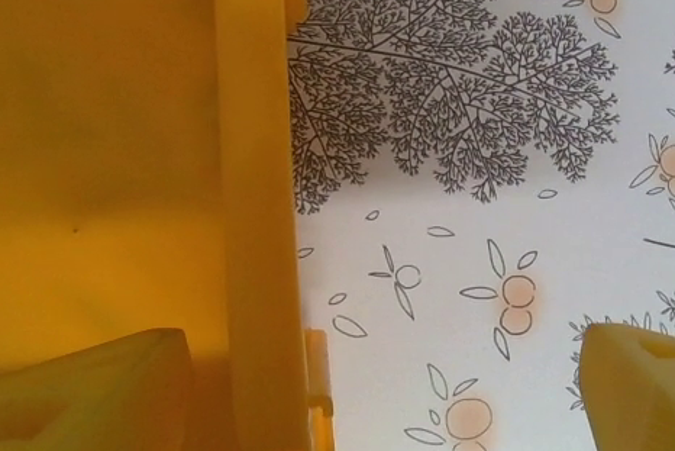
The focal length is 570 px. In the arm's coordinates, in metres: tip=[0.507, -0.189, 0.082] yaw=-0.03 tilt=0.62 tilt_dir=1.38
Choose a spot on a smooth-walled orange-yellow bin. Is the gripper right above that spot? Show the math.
Smooth-walled orange-yellow bin: pixel (52, 86)
Where the gripper would land: (359, 305)
Offset right in the image ~ -0.084 m
Offset up in the image ~ 0.060 m
Image right, in the arm's axes = (cos(yaw), sin(yaw)) = (cos(-0.03), sin(-0.03)) = (1.000, -0.030)
Image up, in the arm's axes = (-sin(yaw), cos(yaw)) = (0.030, 1.000)
Move = offset right * image right + offset up * image up = -0.084 * (1.000, -0.030) + 0.060 * (0.030, 1.000) = (-0.082, 0.063) m
Goal = tip + move = (0.507, -0.189) + (-0.082, 0.063) = (0.425, -0.126) m
Distance to move = sqrt((-0.082)**2 + 0.063**2) = 0.103 m
Lined up (within 0.02 m)? 0.103 >= 0.02, so no
